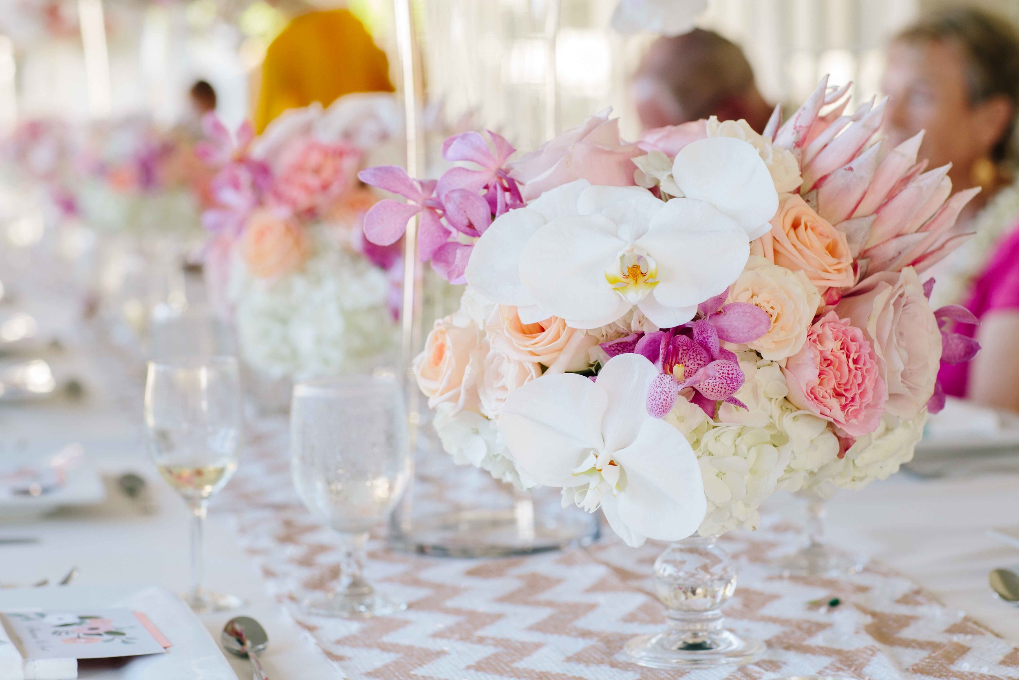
Report the depth value at the wine glass at (196, 444). I need it in metres. Round it.
Answer:
Estimated at 1.3 m.
I'd like the real length of the wine glass at (196, 444), please. I need it in metres. Round it.
Answer:
Roughly 0.2 m at its longest.
is the wine glass at (196, 444) over 0.1 m wide
True or false?
Answer:
False
Does the width of the water goblet at (349, 475) exceed 0.03 m? True or false?
Answer:
True
